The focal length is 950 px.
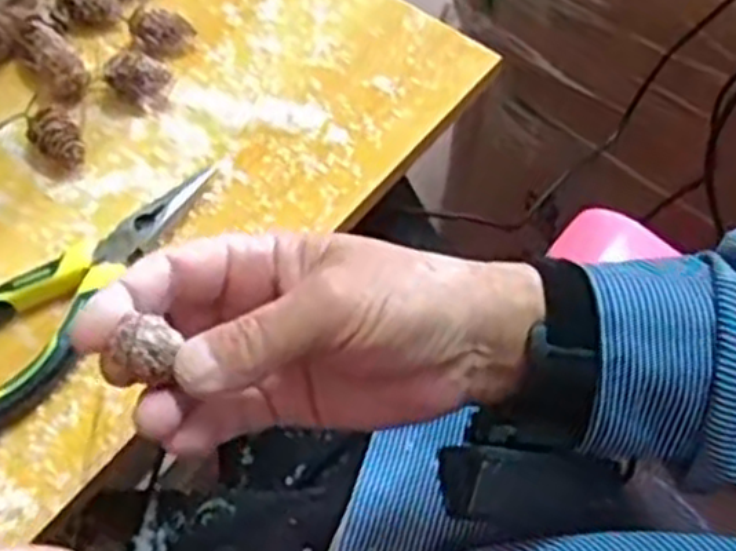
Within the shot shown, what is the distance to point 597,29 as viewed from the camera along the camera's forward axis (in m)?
0.665

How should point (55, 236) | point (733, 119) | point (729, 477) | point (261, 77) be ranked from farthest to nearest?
point (733, 119), point (261, 77), point (55, 236), point (729, 477)

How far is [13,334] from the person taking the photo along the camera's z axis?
0.445 meters

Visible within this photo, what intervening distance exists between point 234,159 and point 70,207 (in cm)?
8.4

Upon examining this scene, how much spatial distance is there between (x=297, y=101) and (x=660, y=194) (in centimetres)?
32.5

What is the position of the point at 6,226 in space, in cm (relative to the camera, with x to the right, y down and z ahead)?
(-17.7, -2.4, 47.4)

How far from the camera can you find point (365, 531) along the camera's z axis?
0.443 metres

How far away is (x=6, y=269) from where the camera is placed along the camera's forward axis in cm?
46.1

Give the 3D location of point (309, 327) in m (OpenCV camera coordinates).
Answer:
(-0.020, 0.018, 0.327)

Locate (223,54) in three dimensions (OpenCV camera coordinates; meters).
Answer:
(-0.079, -0.121, 0.525)

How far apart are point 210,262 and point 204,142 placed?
0.532 ft

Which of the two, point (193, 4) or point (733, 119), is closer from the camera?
point (193, 4)

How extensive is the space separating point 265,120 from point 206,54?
0.190 ft

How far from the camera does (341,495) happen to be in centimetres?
48.0

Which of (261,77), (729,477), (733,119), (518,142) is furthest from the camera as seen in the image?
(518,142)

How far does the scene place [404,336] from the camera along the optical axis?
33.4cm

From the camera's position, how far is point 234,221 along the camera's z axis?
471mm

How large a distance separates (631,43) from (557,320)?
1.178 feet

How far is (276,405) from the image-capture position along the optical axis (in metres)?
0.368

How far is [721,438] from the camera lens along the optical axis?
385 mm

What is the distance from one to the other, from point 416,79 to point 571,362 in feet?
0.703

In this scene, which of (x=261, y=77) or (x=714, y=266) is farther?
(x=261, y=77)

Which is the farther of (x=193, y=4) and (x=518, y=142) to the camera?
(x=518, y=142)
